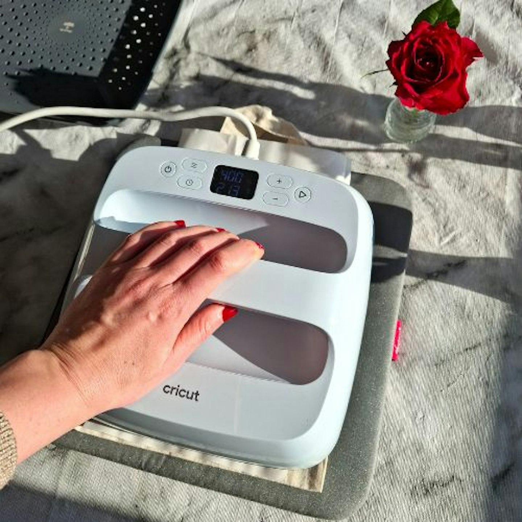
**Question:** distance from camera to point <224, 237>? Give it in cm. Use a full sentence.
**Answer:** Looking through the camera, point <224, 237> is about 77.9 centimetres away.

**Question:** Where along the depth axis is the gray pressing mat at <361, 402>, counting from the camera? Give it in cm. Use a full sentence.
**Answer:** The estimated depth of the gray pressing mat at <361, 402> from the camera is 85.3 centimetres.

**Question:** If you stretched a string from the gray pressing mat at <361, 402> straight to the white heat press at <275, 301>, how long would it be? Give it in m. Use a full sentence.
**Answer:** A string stretched from the gray pressing mat at <361, 402> to the white heat press at <275, 301> would measure 0.161 metres.

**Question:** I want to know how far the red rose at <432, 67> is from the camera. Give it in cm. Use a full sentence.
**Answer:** Relative to the camera, the red rose at <432, 67> sits at a depth of 79.7 centimetres.

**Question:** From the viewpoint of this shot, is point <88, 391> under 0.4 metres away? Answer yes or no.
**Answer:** no

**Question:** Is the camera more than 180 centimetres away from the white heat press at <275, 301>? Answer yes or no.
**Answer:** no

